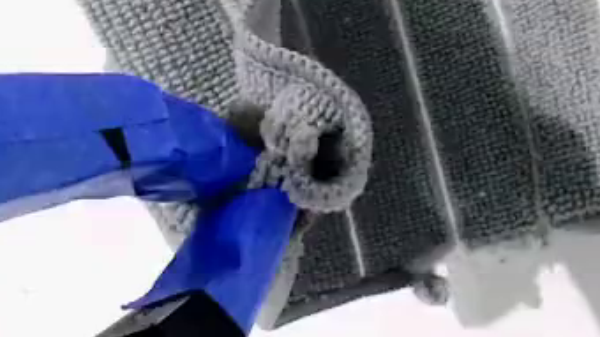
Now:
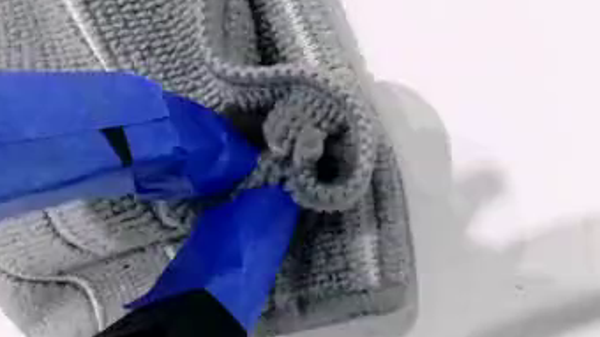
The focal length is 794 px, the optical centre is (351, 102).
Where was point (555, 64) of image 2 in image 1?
out of view
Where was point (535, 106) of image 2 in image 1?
out of view
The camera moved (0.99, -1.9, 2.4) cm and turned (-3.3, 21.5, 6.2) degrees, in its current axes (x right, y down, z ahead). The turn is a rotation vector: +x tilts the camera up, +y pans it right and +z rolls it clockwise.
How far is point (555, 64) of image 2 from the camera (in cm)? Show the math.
In image 1: out of view, so can't triangulate
Estimated depth ≈ 14.3 cm
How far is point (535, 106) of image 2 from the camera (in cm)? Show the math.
In image 1: out of view, so can't triangulate
Estimated depth ≈ 14.6 cm
